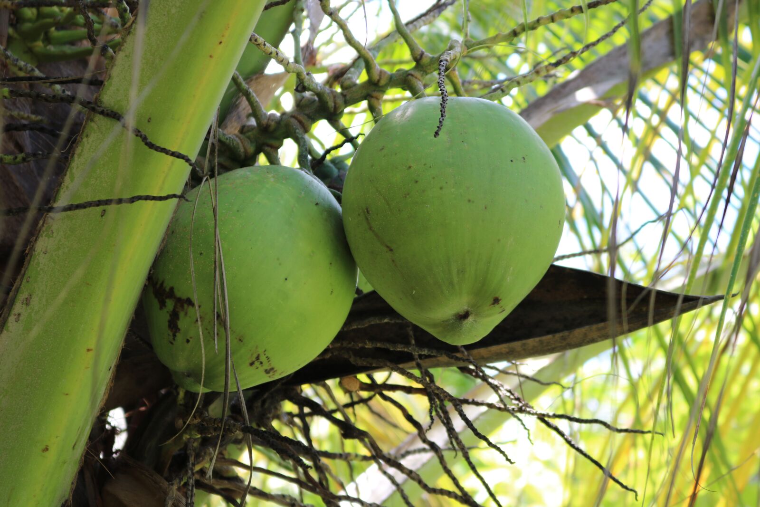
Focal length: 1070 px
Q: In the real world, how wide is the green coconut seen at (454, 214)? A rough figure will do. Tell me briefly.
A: 8 in or so.
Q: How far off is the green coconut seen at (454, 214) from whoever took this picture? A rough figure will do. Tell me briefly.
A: 37 in, roughly.
